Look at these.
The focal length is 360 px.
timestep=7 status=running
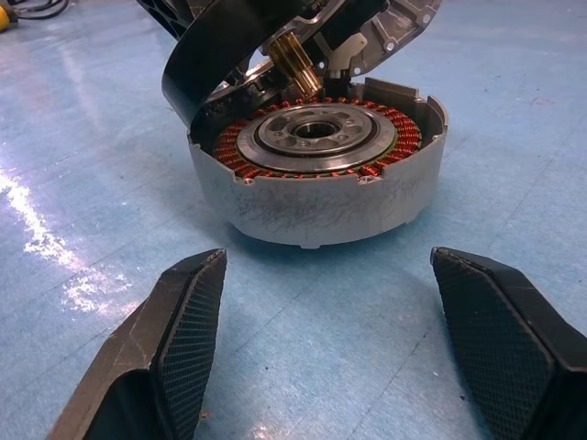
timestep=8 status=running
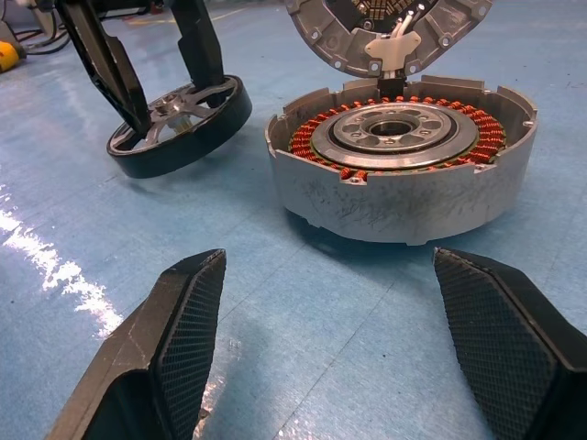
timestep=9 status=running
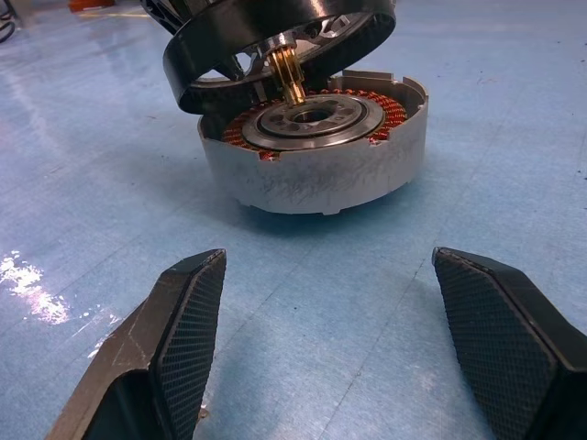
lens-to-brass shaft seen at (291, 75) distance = 0.15 metres.
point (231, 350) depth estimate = 0.11 metres.
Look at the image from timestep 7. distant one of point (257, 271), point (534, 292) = Point (257, 271).
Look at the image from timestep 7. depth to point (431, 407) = 0.09 metres.
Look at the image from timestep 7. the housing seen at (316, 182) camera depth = 0.10 metres.
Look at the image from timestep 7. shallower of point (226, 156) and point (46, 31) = Point (226, 156).
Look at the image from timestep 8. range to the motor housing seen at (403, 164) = 0.12 metres.
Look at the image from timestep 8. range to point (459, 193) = 0.10 metres.
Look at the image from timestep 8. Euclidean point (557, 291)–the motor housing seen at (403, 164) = 0.06 metres.
